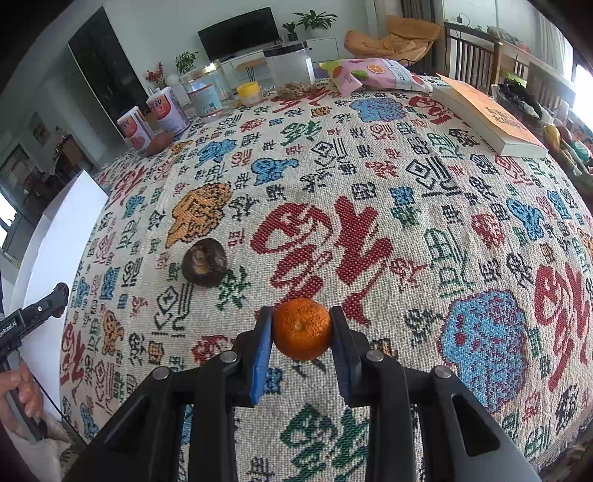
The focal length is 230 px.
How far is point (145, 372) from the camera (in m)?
0.160
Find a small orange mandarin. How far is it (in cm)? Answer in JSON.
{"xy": [302, 329], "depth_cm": 9.9}
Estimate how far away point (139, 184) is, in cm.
34.5
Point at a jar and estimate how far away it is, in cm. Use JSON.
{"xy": [205, 94], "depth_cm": 34.2}
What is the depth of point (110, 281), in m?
0.233
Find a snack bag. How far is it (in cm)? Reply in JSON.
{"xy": [374, 76], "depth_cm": 29.8}
